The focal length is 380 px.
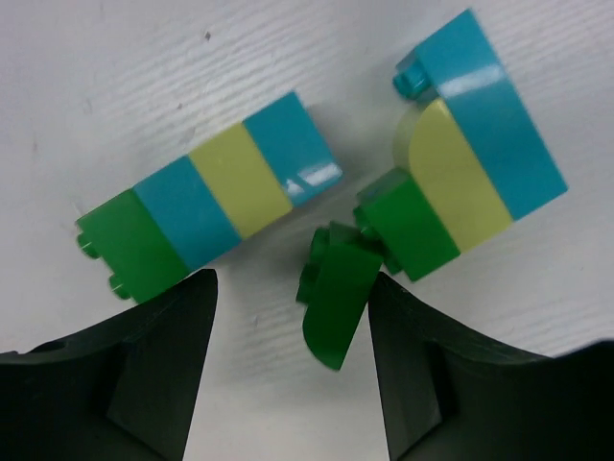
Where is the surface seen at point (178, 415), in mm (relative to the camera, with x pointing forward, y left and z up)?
(106, 36, -51)

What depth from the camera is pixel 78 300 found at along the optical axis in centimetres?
17.0

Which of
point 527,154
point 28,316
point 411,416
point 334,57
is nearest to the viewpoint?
point 411,416

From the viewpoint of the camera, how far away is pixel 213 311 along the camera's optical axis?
146mm

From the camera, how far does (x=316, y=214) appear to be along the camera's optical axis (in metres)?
0.153

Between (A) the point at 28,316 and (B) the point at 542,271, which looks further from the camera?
(A) the point at 28,316

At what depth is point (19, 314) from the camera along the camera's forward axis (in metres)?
0.174

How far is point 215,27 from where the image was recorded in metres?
0.135

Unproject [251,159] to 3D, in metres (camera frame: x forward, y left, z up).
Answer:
(0.111, 0.015, 0.023)

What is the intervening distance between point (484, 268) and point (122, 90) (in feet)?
0.527

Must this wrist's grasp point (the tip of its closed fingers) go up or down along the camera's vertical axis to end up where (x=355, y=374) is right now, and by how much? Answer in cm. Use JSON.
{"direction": "down", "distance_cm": 4.6}

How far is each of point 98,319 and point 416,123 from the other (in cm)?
15.9

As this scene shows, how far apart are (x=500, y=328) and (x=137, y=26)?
0.622 ft

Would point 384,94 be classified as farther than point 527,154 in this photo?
Yes

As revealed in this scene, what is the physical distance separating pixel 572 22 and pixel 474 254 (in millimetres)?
88

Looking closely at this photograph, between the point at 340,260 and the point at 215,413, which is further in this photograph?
the point at 215,413

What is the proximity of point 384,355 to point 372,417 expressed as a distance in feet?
0.253

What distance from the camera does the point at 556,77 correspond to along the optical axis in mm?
133

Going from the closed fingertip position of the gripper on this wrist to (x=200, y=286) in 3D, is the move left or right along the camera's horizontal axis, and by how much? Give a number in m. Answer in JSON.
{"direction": "left", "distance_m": 0.029}

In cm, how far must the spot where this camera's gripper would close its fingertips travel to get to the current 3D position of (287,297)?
1.7

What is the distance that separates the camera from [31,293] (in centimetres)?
17.0

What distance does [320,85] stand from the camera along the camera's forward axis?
139mm

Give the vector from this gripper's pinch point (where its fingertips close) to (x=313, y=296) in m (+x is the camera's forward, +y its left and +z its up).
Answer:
(-0.021, -0.009, -0.004)

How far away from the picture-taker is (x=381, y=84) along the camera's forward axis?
0.137m

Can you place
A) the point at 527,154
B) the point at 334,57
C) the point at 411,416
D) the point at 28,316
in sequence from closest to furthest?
the point at 411,416 → the point at 527,154 → the point at 334,57 → the point at 28,316

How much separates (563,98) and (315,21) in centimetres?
9.4

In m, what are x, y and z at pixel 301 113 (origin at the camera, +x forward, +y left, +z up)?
(0.112, 0.000, 0.036)
